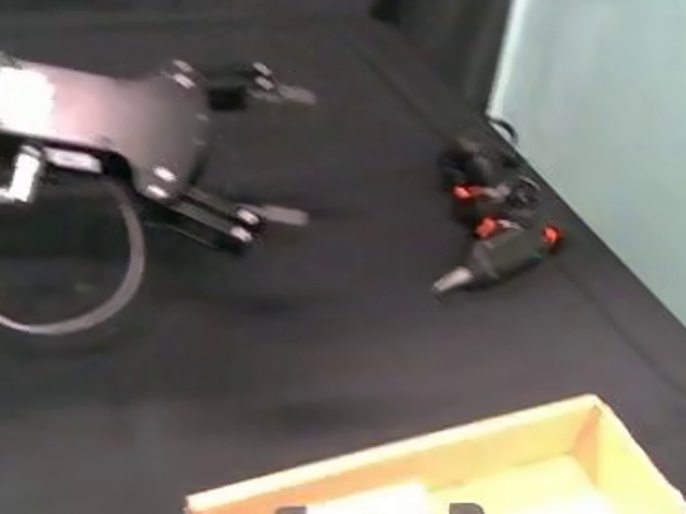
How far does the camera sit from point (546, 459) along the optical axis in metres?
0.37

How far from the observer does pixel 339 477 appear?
303mm

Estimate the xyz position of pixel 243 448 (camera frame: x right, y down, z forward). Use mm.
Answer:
(-48, 92, 345)

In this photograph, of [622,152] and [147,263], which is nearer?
[147,263]

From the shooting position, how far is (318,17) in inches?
30.26

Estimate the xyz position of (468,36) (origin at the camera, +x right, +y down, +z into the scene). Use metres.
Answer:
(0.166, -0.292, 0.976)

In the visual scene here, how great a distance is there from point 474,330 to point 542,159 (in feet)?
2.15

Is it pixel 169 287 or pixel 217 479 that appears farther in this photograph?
pixel 169 287

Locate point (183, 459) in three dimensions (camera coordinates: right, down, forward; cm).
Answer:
(-7.4, 9.4, 33.4)

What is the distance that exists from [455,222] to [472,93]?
56.4 cm

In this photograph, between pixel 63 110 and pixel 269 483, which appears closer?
pixel 269 483

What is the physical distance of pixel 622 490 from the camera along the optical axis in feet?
1.13

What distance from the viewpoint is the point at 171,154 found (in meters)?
0.33

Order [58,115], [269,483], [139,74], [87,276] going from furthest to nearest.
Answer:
[139,74], [87,276], [58,115], [269,483]

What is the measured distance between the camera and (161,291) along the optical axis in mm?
420

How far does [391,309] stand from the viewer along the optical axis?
1.443ft

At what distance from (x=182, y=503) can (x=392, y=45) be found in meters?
0.54

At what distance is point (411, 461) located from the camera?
31.9 centimetres

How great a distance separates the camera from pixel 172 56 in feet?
2.27

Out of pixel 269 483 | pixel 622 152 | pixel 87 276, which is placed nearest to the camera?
pixel 269 483

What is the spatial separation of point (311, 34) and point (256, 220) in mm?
448

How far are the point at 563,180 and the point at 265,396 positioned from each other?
28.94 inches

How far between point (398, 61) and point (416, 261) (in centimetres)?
30.3
